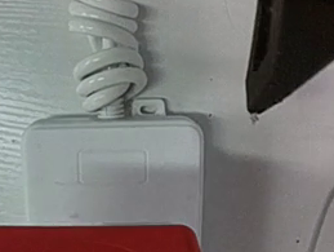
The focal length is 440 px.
What's the depth to the spot at x=219, y=150?
22.1cm
How far into the scene is the spot at x=222, y=141, counting from the camera?
22.1cm
How far off is the spot at x=222, y=225 from whoever took this picture?
22.5cm
Quick sanity check: the spot at x=4, y=93 more than 10cm out from the camera? Return a boolean.
true
Tell me the distance from the camera to the spot at x=138, y=106.
21.2cm
How far back from the lens is the spot at x=212, y=146?
22.1cm
Determine whether the spot at x=291, y=221 is positioned at a distance of less than 54cm from the camera. Return a boolean.
true
distance from the spot at x=222, y=225 to the spot at x=222, y=141?
4.3cm
